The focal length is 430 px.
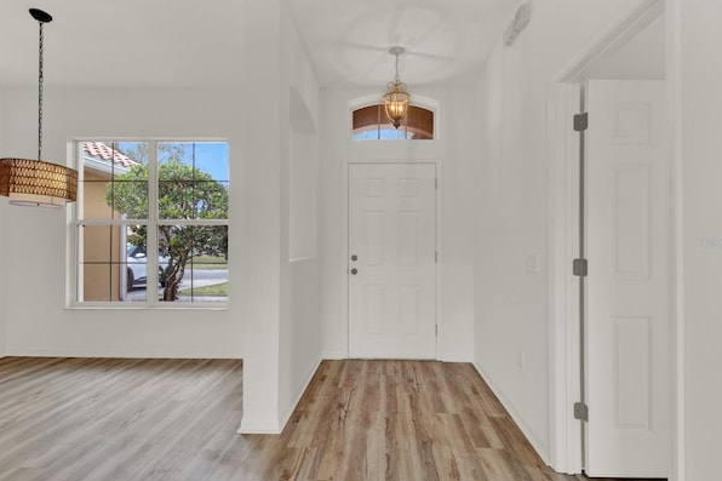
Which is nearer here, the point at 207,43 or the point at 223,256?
the point at 207,43

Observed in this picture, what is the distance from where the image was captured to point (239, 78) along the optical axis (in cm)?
435

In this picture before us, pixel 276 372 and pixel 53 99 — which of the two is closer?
pixel 276 372

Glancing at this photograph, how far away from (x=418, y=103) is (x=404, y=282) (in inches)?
76.7

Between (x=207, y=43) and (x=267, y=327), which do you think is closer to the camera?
(x=267, y=327)

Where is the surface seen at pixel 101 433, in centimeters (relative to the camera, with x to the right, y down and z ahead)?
(-167, 124, 271)

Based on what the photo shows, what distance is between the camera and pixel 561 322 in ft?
7.42

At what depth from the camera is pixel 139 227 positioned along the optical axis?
469 cm

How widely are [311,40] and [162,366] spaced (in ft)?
11.1

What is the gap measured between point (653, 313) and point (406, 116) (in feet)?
10.3

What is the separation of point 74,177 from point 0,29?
1518 millimetres

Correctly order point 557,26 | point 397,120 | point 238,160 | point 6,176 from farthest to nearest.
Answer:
point 238,160
point 397,120
point 6,176
point 557,26

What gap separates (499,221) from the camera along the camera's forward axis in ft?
11.4

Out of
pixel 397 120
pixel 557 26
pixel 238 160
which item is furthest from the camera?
pixel 238 160

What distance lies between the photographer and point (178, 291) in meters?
4.67

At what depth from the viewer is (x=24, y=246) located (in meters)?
4.55

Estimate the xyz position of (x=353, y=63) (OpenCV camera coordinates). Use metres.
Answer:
(-0.07, -1.61, 3.89)

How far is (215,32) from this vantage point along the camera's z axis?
3.42 meters

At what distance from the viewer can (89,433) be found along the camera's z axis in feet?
8.89

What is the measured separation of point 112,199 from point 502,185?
4.09 m

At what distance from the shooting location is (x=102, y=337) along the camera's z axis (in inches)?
179

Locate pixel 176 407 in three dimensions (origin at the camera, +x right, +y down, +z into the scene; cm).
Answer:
(-138, 125, 316)

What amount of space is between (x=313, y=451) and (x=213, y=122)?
11.6ft
